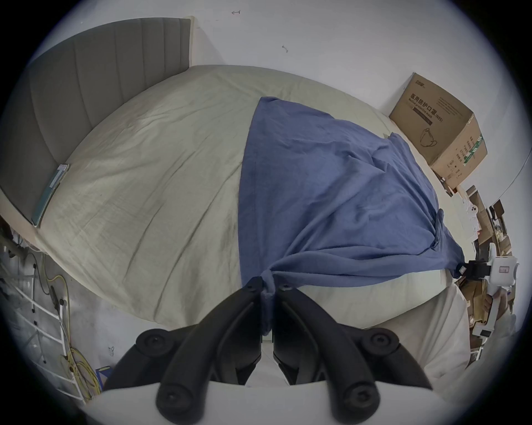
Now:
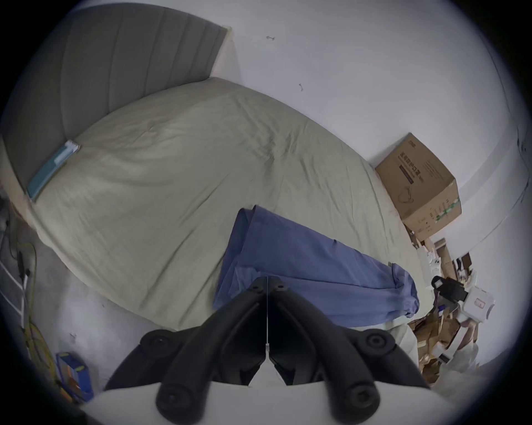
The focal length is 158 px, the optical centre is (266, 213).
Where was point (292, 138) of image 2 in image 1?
[284, 93]
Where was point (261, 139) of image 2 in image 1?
[247, 100]
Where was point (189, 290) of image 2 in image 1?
[161, 270]
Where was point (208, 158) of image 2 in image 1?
[185, 129]
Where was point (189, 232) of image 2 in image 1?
[161, 204]
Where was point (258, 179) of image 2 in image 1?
[244, 133]
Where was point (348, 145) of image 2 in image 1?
[353, 96]
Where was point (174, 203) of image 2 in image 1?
[147, 179]
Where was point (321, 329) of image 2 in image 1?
on the gripper
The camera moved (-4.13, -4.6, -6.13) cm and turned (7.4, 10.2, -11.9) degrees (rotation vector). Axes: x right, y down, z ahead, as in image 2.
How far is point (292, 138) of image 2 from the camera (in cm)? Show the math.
Match in image 1: (284, 93)
Lens distortion: too large to triangulate
Depth by eye ≈ 54.8 cm
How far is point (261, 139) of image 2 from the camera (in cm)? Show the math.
Match in image 1: (247, 100)
Lens distortion: too large to triangulate
Depth by eye ≈ 43.5 cm
